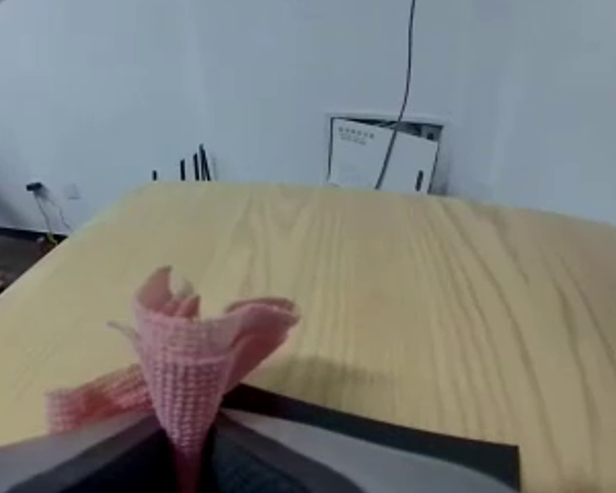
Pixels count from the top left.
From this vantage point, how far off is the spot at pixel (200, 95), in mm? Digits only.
894

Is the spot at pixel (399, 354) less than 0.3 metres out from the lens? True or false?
True

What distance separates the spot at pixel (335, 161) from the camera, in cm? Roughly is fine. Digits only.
90

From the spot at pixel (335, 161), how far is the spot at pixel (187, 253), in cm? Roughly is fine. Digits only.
75

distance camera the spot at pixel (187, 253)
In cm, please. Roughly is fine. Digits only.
21

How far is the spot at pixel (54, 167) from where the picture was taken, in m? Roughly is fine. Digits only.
1.10

